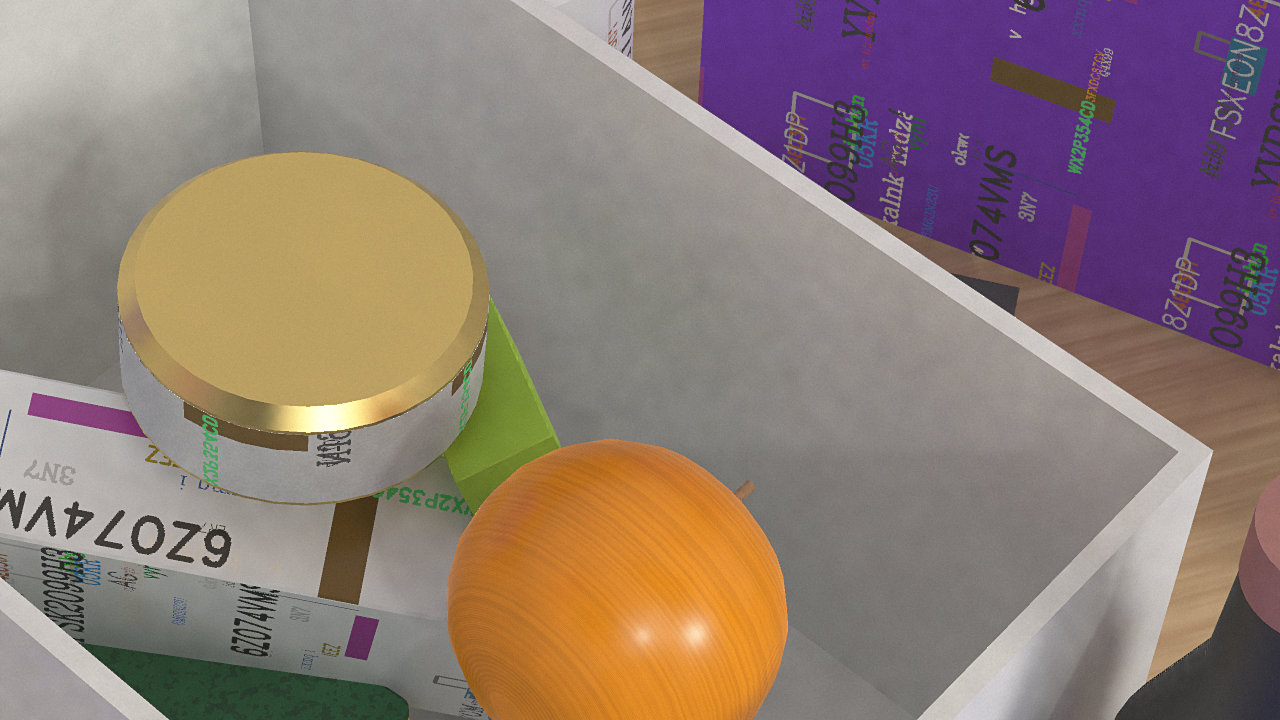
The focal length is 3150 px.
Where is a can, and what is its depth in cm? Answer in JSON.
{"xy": [302, 327], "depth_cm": 71.1}
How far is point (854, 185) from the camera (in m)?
0.922
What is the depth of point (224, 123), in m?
0.860
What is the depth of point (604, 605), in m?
0.624
